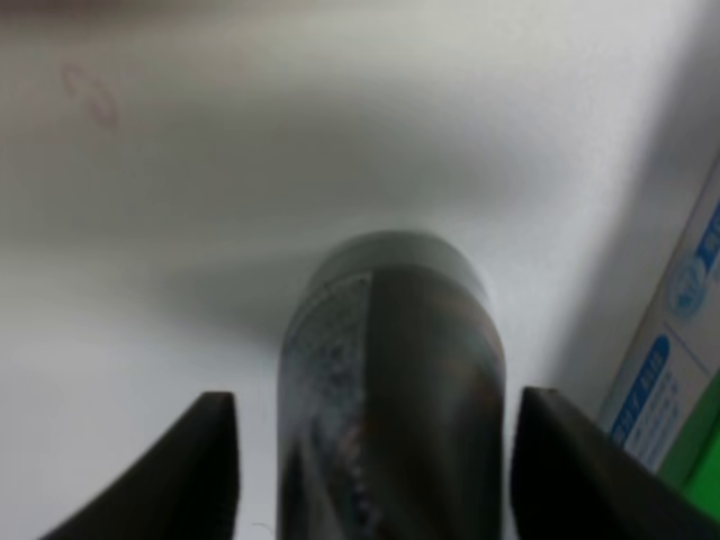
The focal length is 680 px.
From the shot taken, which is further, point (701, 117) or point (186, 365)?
point (186, 365)

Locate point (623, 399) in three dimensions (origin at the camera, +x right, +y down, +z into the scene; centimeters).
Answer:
(6.3, 3.0, 16.1)

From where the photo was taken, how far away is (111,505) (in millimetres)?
83

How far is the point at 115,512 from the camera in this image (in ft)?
0.265

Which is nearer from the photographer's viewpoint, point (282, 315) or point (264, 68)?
point (264, 68)

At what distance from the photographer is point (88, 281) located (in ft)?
0.547

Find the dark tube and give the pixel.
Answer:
(388,371)

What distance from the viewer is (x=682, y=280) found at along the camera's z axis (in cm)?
14.8

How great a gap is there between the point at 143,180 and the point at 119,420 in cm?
6.6

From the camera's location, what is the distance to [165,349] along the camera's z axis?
172 millimetres

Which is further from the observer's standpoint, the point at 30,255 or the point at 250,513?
the point at 30,255

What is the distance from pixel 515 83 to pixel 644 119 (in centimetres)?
2.8

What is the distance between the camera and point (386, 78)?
0.145 metres

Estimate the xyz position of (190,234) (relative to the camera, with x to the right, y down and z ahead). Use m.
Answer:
(-0.039, -0.009, 0.161)

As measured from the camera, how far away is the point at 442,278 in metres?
0.156

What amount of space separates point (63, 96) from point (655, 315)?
0.464 ft

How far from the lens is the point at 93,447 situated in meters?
0.184

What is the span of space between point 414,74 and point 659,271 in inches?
2.80
